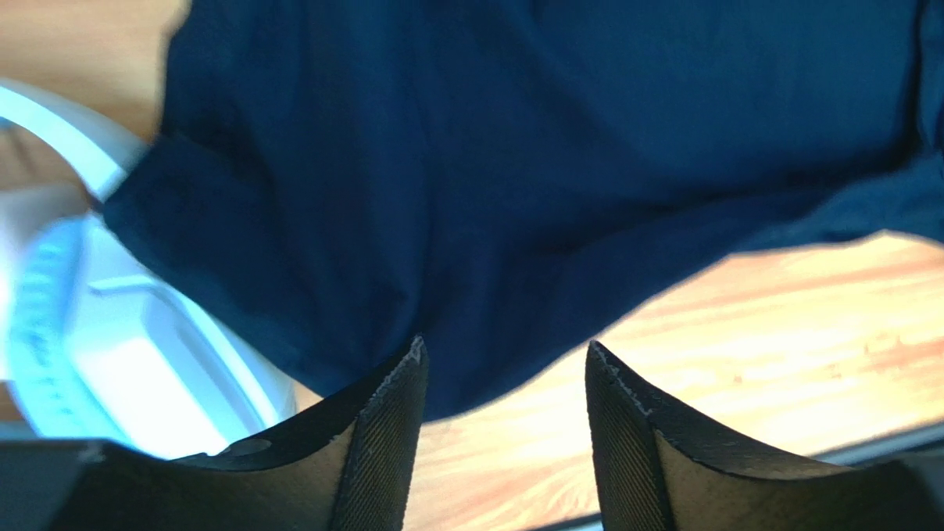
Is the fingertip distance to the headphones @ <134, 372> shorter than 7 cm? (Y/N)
N
